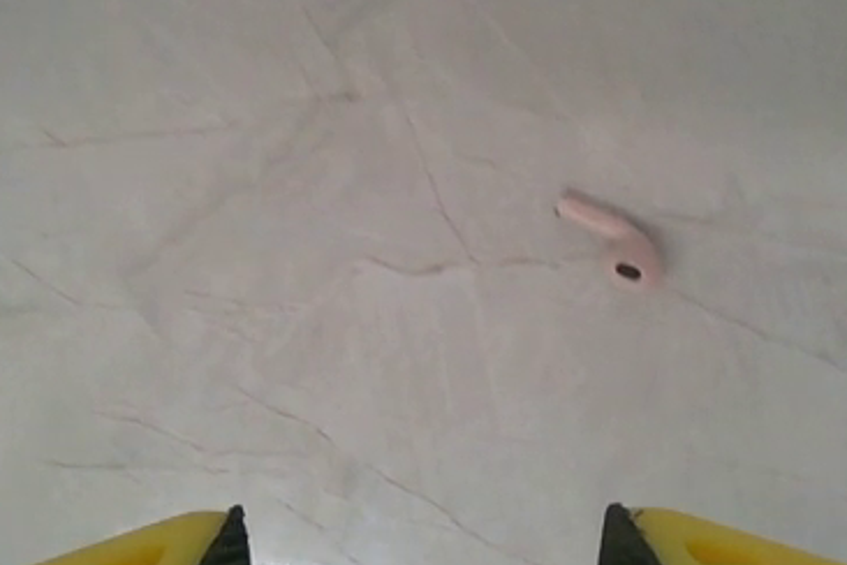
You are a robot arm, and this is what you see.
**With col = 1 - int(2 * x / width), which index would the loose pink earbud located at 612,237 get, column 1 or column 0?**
column 0

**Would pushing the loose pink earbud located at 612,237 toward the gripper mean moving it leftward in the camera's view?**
yes

